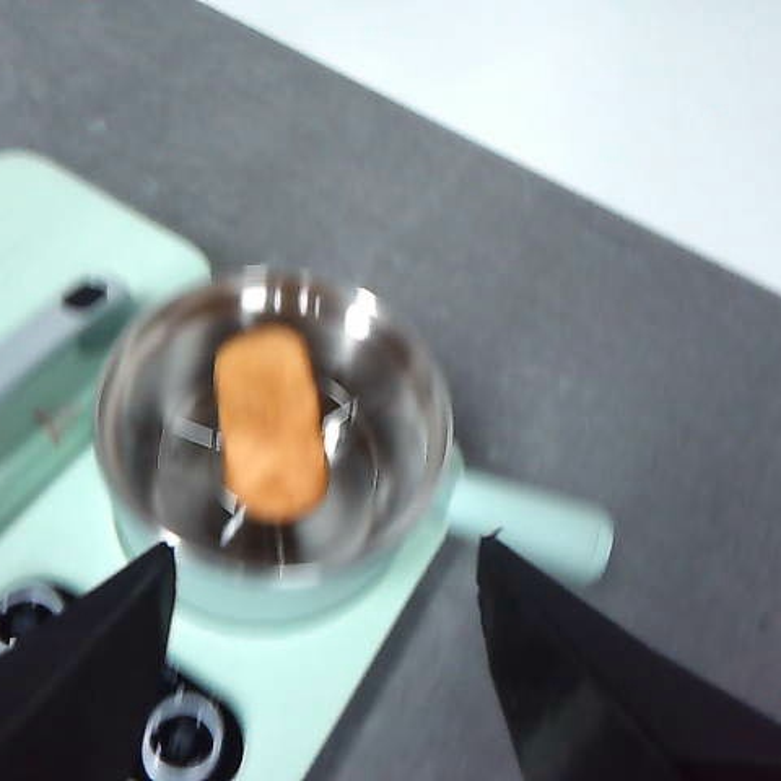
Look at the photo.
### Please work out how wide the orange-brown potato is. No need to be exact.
Something like 0.04 m.

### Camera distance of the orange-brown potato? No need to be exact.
Roughly 0.33 m.

